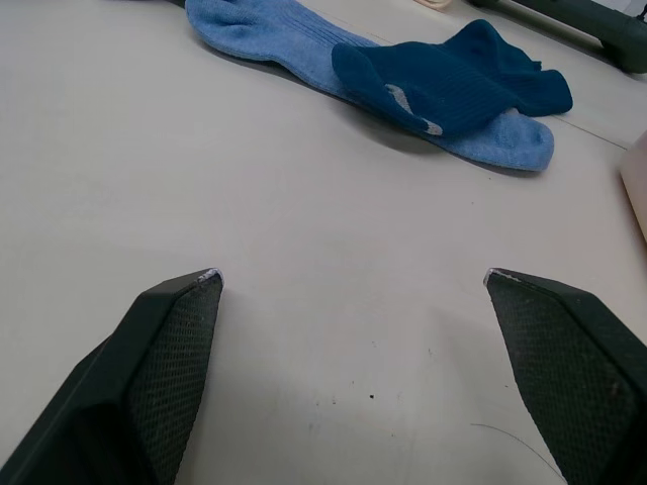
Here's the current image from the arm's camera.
- The spot at pixel <166, 419> is how far from the camera (mm)?
= 68
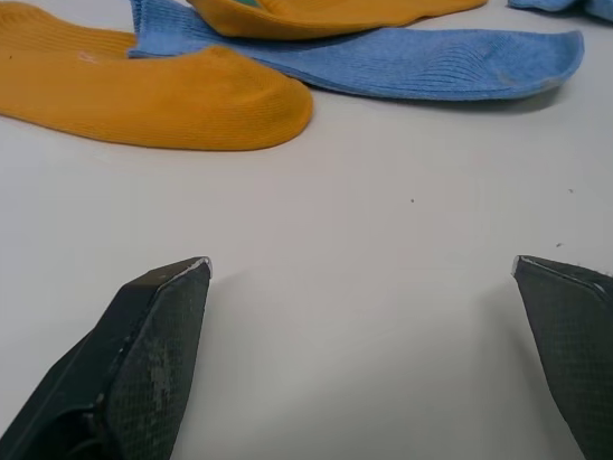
- The spot at pixel <241, 397> is how far from the camera (mm)?
= 90
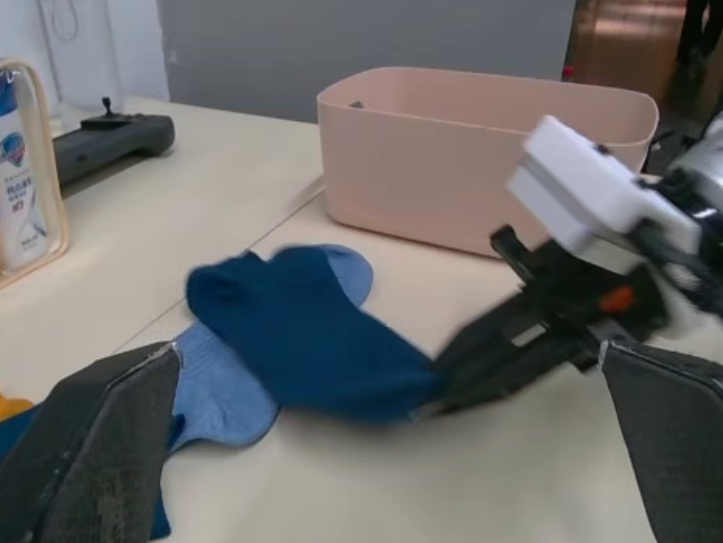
- The spot at pixel <204, 89> is how far from the camera (mm)?
= 899
